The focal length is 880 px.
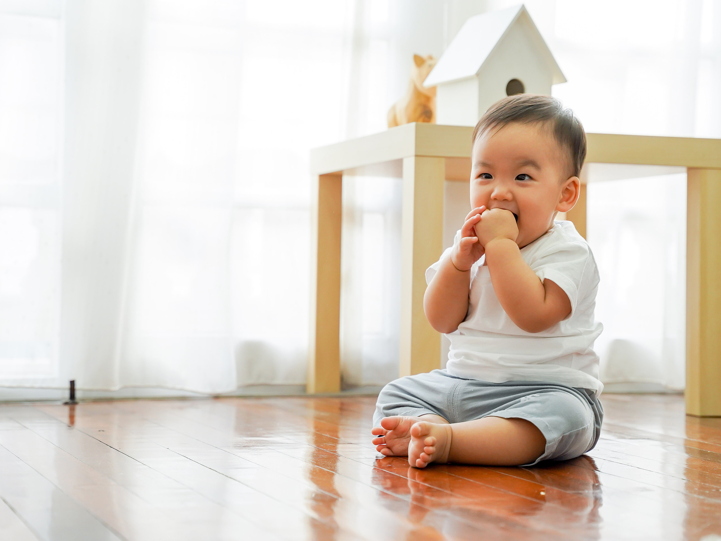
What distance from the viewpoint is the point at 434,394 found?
3.59 ft

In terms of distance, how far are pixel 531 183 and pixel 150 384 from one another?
2.94ft

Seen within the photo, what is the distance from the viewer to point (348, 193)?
5.87 ft

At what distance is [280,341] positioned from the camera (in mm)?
1763

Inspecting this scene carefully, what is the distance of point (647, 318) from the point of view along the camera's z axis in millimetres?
1948

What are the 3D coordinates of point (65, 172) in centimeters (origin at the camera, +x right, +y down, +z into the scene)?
(-53, -18, 162)

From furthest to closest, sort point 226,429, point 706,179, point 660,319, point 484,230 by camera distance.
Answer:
1. point 660,319
2. point 706,179
3. point 226,429
4. point 484,230

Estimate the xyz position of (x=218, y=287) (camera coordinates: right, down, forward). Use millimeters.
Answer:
(-272, 32, 1692)

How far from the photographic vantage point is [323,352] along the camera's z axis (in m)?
1.73

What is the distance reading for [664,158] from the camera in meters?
1.50

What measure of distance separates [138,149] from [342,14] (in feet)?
1.66

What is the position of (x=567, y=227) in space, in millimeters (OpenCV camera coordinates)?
(274, -57, 1152)

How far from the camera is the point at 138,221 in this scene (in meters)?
1.66

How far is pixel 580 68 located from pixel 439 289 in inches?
40.9

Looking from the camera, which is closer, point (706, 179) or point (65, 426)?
point (65, 426)

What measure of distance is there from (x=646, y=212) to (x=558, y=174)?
0.95m

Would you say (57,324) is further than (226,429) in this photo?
Yes

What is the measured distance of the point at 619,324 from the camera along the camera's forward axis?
1.94 metres

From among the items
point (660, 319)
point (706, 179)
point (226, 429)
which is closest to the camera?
point (226, 429)

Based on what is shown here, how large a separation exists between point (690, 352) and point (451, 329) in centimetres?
62

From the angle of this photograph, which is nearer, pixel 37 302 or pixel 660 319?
pixel 37 302

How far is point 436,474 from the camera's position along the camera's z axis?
0.93 m

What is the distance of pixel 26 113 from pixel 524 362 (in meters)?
1.05
